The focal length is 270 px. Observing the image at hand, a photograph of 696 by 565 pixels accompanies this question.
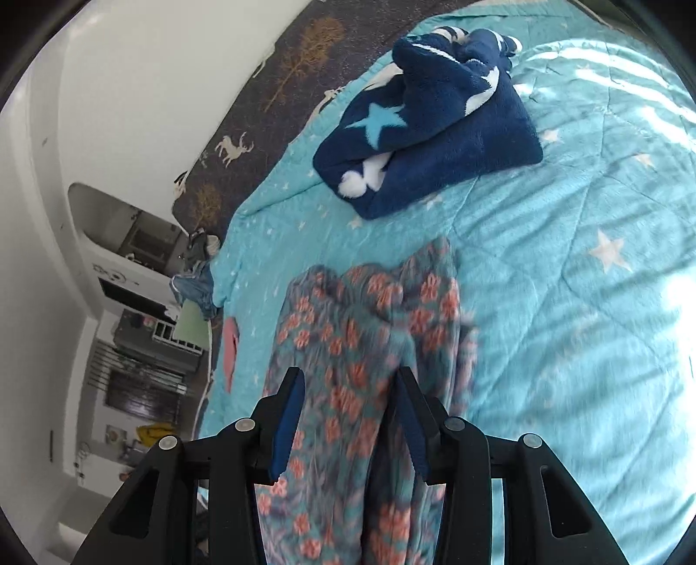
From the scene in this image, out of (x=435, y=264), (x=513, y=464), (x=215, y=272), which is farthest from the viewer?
(x=215, y=272)

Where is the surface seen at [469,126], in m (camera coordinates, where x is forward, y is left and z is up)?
(0.159, -0.094, 0.140)

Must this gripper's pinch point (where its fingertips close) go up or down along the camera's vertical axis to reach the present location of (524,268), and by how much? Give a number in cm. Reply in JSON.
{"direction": "up", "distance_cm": 5.8}

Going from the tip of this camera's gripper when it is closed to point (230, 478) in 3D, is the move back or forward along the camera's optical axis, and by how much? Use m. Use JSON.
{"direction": "back", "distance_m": 0.076}

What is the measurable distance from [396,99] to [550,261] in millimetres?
162

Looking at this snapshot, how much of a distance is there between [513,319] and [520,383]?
36 millimetres

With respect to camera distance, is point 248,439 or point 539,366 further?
point 539,366

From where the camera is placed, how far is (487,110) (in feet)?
0.471

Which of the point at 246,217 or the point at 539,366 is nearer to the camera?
the point at 539,366

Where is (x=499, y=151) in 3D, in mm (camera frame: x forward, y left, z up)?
(151, -111, 115)

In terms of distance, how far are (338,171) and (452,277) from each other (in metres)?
0.144

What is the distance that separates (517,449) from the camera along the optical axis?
0.208ft

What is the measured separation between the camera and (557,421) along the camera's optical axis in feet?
0.287

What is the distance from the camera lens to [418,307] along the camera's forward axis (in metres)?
0.171

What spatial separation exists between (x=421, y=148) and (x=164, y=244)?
3514 mm

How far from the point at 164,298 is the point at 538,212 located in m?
3.373

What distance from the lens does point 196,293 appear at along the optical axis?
1.251m

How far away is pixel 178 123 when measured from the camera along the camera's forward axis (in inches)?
35.56

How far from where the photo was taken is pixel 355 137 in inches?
7.55

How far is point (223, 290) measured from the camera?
3.635 ft

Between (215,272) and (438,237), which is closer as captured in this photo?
(438,237)

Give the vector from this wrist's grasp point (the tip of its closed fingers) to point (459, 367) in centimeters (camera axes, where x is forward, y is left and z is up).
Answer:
(0.9, -6.0, 0.2)

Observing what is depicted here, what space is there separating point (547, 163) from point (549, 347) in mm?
135

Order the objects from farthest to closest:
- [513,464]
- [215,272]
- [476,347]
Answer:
[215,272], [476,347], [513,464]

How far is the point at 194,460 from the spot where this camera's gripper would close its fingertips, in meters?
0.083

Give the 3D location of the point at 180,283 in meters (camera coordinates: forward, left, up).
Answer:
(1.222, 0.892, 0.124)

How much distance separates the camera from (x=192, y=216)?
4.202ft
